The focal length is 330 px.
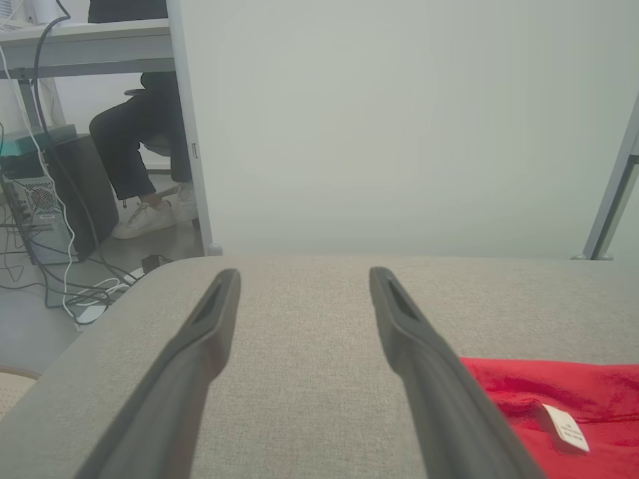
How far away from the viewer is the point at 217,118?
0.780m

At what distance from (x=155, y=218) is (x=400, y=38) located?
1.487 metres

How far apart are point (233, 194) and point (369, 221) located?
36.2 cm

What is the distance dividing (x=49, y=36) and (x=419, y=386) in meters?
1.100

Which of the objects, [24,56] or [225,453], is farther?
[24,56]

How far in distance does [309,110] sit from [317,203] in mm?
221

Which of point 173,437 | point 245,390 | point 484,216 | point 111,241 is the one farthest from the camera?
point 111,241

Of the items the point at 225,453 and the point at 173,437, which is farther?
the point at 225,453

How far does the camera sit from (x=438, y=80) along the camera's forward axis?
0.707 m

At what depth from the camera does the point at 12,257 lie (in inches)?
55.80

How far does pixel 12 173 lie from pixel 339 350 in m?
1.384

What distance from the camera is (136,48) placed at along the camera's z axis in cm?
80.0

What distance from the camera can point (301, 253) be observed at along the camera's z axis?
89.9cm

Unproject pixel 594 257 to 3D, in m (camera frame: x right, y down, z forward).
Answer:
(0.702, 0.045, 0.830)

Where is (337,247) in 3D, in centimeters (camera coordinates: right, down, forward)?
(4.7, 2.4, 88.4)

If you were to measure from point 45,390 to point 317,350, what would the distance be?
0.268 metres

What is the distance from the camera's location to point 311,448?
233 millimetres

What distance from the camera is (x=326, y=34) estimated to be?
68.6 centimetres

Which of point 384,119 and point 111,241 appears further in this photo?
point 111,241

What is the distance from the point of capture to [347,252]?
0.886 m

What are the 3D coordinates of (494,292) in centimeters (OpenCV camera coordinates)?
(22.4, 6.8, 41.9)

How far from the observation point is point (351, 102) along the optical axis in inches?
29.10

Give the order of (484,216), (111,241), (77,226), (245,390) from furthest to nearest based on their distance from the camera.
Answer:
(111,241) → (77,226) → (484,216) → (245,390)
